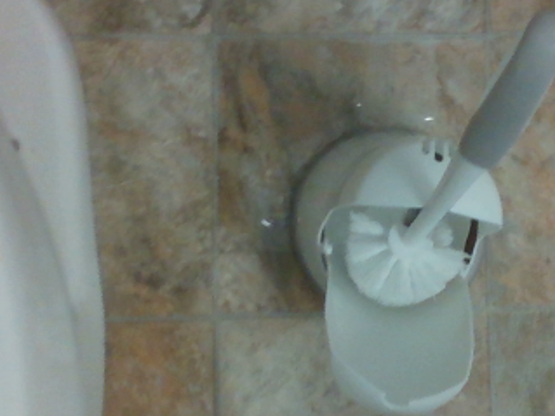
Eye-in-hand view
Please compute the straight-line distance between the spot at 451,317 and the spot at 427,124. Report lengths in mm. It comes to 167mm.
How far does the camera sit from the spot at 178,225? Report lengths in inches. It's 29.8in away.
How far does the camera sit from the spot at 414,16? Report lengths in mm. Roughly 770mm from the viewpoint.
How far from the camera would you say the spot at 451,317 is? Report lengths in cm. 66.2cm from the camera.
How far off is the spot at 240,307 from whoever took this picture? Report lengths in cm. About 75.4cm from the camera.
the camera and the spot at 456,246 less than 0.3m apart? No.
